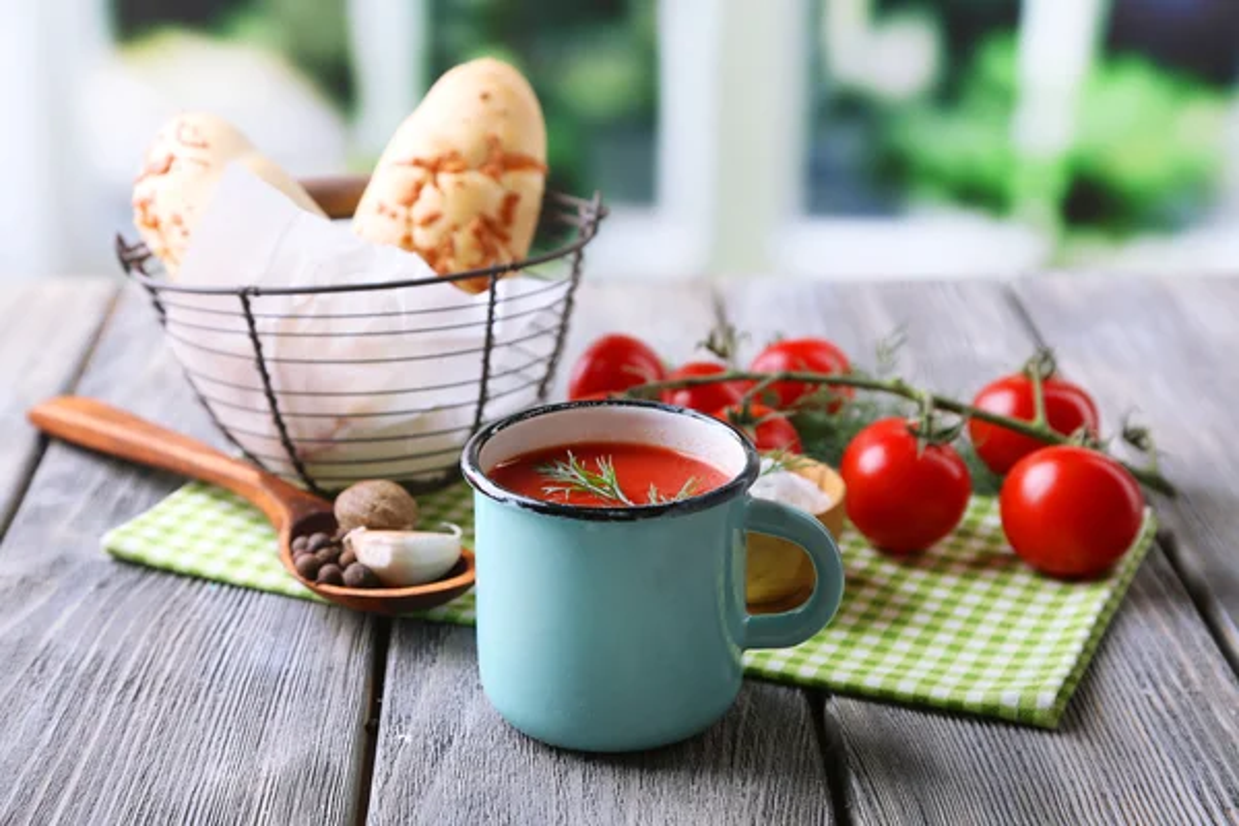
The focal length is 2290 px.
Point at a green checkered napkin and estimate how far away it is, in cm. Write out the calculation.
Position in the image: (872, 641)
Edge pixels: (112, 533), (1095, 641)
Span in pixels = √((1095 - 112)² + (641 - 533)²) = 989 px
Actual span ≈ 33.8 cm
Distance from the camera = focal length · actual span / span in pixels = 2290 · 33.8 / 989 = 78.3 cm
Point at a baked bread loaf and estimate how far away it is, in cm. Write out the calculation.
Position in the image: (463, 174)
Edge pixels: (422, 257), (513, 69)
Span in pixels = √((513 - 422)² + (257 - 69)²) = 209 px
Actual span ≈ 8.0 cm
Distance from the camera = focal length · actual span / span in pixels = 2290 · 8.0 / 209 = 87.7 cm
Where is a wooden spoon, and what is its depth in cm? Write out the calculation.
Position in the image: (242, 484)
Edge pixels: (48, 401), (449, 599)
Span in pixels = √((449 - 48)² + (599 - 401)²) = 447 px
Actual span ≈ 17.1 cm
Distance from the camera = focal length · actual span / span in pixels = 2290 · 17.1 / 447 = 87.6 cm
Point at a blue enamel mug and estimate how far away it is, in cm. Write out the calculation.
Position in the image: (626, 583)
Edge pixels: (478, 661), (791, 509)
Span in pixels = √((791 - 478)² + (661 - 509)²) = 348 px
Actual span ≈ 10.5 cm
Distance from the camera = focal length · actual span / span in pixels = 2290 · 10.5 / 348 = 69.1 cm
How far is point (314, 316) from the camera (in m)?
0.821
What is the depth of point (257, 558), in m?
0.821
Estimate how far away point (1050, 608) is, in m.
0.787
